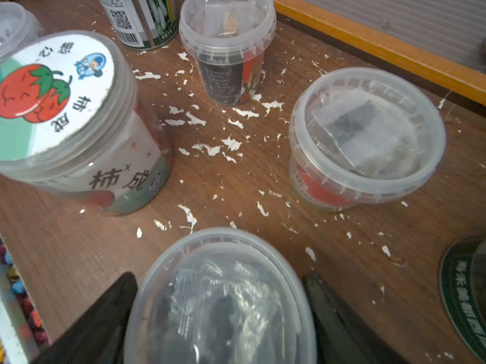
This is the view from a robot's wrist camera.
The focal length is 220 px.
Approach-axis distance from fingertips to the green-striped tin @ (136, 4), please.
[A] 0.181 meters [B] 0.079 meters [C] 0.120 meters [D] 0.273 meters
[A] 0.181 meters
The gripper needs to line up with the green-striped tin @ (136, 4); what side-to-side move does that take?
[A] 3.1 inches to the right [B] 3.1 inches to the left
[B] 3.1 inches to the left
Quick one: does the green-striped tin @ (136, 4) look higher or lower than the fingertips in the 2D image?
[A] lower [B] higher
[B] higher
